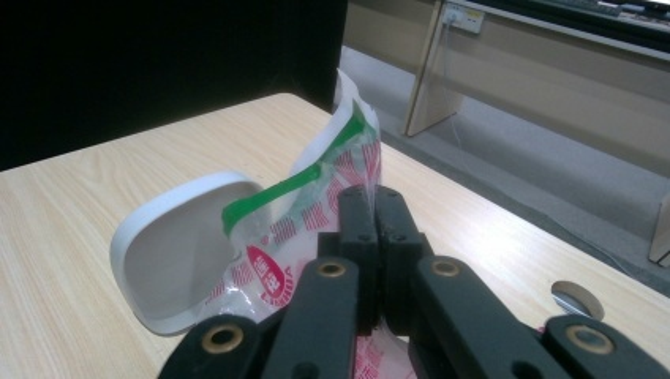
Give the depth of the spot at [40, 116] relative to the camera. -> around 0.74 meters
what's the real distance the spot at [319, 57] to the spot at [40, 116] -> around 0.99 meters
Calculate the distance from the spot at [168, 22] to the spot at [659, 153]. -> around 1.71 meters
